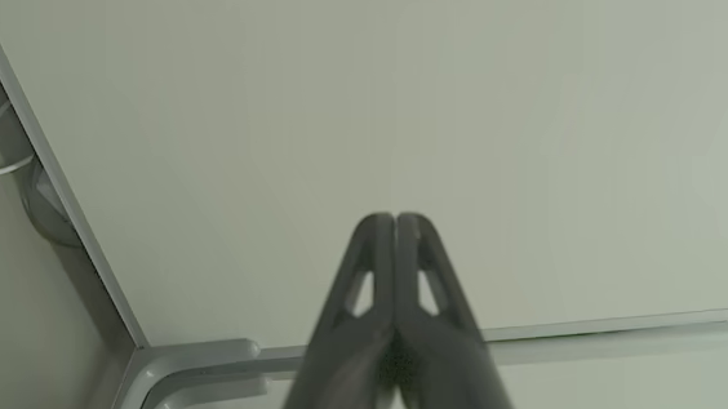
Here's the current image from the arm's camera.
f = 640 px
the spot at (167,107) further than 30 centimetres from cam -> yes
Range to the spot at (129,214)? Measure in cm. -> Roughly 83.4 centimetres from the viewpoint.
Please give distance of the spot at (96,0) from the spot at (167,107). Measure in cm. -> Looks like 13.4 centimetres.
